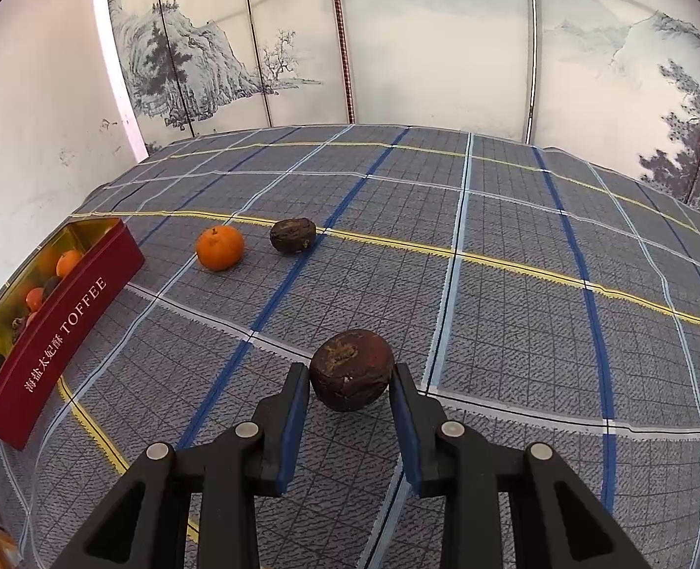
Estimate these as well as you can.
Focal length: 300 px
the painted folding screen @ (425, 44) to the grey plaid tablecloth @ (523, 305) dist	73.0 cm
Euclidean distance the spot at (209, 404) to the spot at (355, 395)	8.7 cm
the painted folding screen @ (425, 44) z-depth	56.1 cm
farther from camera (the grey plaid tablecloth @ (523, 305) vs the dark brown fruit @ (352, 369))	the grey plaid tablecloth
